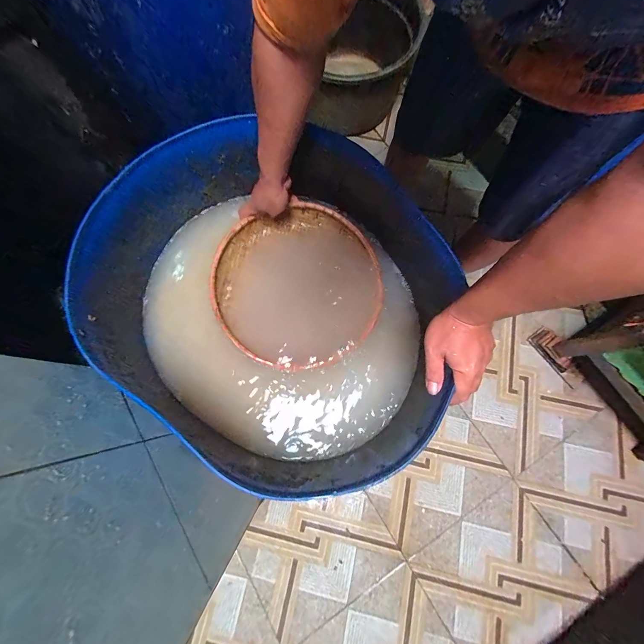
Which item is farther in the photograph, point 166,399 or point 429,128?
point 429,128

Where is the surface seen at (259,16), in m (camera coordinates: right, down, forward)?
(-0.070, -0.340, 0.332)

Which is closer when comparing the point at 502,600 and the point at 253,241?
the point at 253,241

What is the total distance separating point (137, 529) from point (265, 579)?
663mm

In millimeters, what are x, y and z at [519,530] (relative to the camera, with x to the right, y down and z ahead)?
(573, 607, 864)

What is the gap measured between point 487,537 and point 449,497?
0.141m

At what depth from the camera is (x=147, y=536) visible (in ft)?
1.265

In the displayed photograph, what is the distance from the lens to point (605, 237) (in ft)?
0.697

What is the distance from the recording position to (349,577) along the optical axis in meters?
0.839

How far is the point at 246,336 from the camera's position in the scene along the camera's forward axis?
62.8cm

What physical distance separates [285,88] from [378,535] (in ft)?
3.533

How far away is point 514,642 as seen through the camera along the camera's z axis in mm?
786

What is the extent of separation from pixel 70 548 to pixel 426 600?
36.85 inches

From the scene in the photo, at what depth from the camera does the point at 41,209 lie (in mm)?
743

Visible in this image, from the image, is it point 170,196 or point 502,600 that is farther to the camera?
point 502,600

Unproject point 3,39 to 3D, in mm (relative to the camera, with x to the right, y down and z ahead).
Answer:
(-572, -506, 531)

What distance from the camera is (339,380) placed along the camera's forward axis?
0.617 metres

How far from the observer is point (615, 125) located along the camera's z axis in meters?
0.448

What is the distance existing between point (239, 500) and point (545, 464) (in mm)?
913

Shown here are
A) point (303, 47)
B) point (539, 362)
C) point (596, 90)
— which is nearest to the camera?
point (303, 47)

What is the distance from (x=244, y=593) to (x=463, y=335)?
95.6 cm

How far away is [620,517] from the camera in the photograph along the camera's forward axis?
0.868 m

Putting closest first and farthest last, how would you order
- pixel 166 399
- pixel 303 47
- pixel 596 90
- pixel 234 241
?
pixel 303 47, pixel 596 90, pixel 166 399, pixel 234 241
